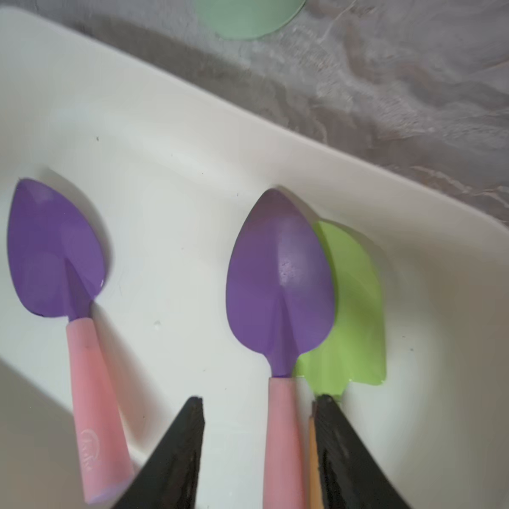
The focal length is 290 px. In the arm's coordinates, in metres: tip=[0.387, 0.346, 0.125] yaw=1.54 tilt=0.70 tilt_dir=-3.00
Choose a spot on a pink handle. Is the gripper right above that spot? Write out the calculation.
Pink handle: at (107, 472)
Where the gripper would land: (289, 370)
Offset right in the picture ≈ -0.106 m
Offset up in the picture ≈ -0.054 m
Picture right, in the arm's axes = (cos(yaw), sin(yaw)) = (cos(1.54), sin(1.54)) = (0.031, 1.000)
Picture up, in the arm's axes = (-sin(yaw), cos(yaw)) = (-1.000, 0.031)
Move = offset right · picture right + offset up · picture up = -0.106 · (0.031, 1.000) + (-0.054) · (-1.000, 0.031) = (0.051, -0.108) m
Target = tip + move = (0.387, 0.346) + (0.051, -0.108) = (0.438, 0.238) m
Length of the move = √(0.051² + (-0.108)²) = 0.119 m
Lined up (within 0.02 m)? 0.119 ≥ 0.02, so no
